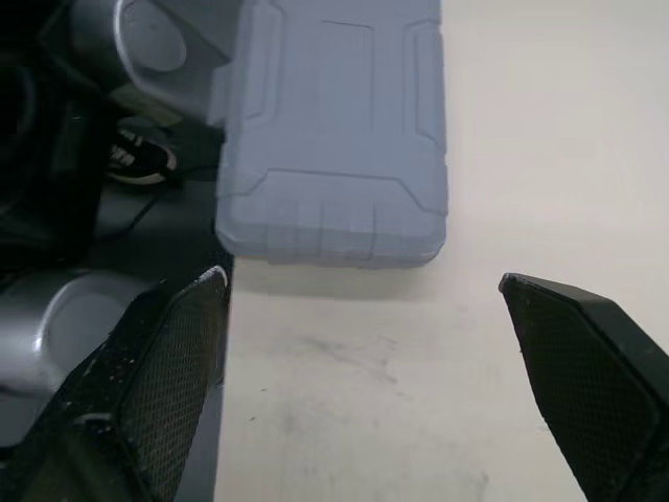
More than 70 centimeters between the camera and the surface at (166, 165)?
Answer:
yes
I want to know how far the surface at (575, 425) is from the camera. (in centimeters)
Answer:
7.3 centimeters, roughly.
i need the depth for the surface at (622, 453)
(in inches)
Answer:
Roughly 2.4 inches from the viewpoint.
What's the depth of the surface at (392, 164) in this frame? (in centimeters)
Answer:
20.6 centimeters from the camera.
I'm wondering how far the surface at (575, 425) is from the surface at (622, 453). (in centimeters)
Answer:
Straight line: 1.1 centimeters.
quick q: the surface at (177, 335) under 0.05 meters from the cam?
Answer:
no
